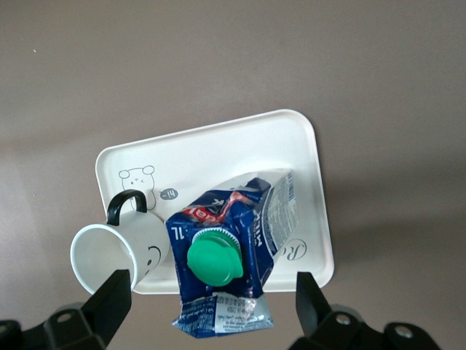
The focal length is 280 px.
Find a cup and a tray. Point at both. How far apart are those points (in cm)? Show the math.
Cup: at (132, 242), depth ~ 32.3 cm
Tray: at (175, 167), depth ~ 38.0 cm
Difference in the image plane ~ 9.6 cm
Depth difference = 38.0 - 32.3 = 5.7 cm
Straight-line distance = sqrt(difference in the image plane**2 + depth difference**2) = sqrt(9.6**2 + 5.7**2) = 11.2 cm
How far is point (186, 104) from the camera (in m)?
0.364
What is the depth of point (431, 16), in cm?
27.6
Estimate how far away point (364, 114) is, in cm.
30.7
